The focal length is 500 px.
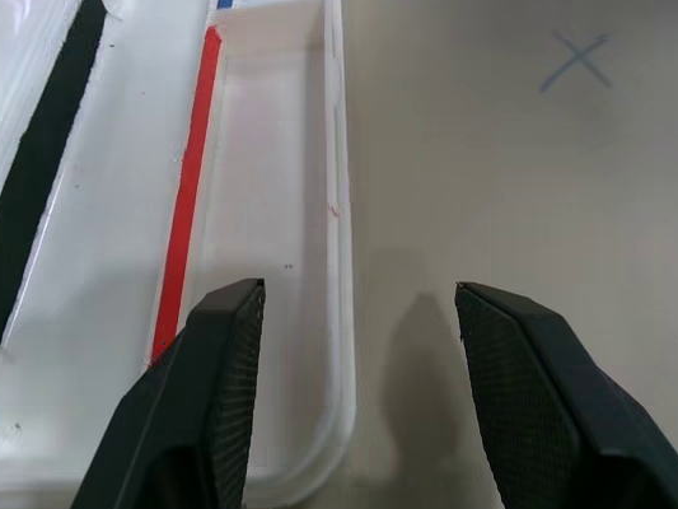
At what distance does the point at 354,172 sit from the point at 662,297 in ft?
0.262

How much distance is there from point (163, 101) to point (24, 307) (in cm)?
7.5

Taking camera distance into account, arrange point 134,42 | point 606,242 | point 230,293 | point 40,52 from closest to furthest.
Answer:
1. point 230,293
2. point 606,242
3. point 40,52
4. point 134,42

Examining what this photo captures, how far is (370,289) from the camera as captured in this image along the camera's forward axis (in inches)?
4.71

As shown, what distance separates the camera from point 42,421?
4.58 inches

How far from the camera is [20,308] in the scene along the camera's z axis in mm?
125

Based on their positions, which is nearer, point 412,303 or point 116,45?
point 412,303

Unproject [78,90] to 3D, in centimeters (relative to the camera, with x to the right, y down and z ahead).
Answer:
(-8.3, -5.2, 15.9)

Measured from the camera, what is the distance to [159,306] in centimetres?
11.7

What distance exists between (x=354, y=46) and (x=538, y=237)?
0.292ft

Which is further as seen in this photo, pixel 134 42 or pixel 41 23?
pixel 134 42

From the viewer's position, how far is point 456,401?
104 millimetres

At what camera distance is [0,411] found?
0.383ft

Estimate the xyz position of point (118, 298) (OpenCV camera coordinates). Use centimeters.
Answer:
(-5.5, 1.1, 12.5)

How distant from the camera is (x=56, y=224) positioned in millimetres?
138

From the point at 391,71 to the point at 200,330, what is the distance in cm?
11.4

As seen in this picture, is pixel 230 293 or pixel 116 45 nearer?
pixel 230 293

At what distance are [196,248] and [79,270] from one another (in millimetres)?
31

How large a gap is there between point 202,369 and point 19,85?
115 millimetres

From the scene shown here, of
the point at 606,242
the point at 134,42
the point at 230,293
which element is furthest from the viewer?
the point at 134,42

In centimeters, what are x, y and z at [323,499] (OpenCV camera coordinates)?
(-0.3, 4.9, 10.0)

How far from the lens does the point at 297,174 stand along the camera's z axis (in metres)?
0.140

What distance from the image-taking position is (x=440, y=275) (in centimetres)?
11.9
